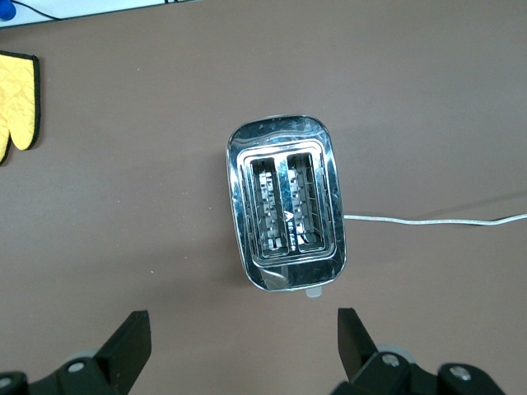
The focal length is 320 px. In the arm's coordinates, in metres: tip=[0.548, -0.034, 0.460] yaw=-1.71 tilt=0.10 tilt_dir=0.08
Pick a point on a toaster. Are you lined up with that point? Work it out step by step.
Toaster: at (286, 206)
Where the gripper would land: (260, 236)
Error right in the picture ≈ 0.038 m
Error up in the picture ≈ 0.043 m
Picture right, in the arm's axes = (cos(yaw), sin(yaw)) = (cos(-1.71), sin(-1.71)) = (-0.139, -0.990)
Picture up, in the arm's axes = (-sin(yaw), cos(yaw)) = (0.990, -0.139)
Move = error right × picture right + error up × picture up = 0.038 × (-0.139, -0.990) + 0.043 × (0.990, -0.139) = (0.037, -0.044) m
Goal = tip + move = (0.548, -0.034) + (0.037, -0.044) = (0.585, -0.078) m
Distance to move = √(0.037² + (-0.044)²) = 0.057 m
Lined up (within 0.02 m)? 0.057 ≥ 0.02, so no
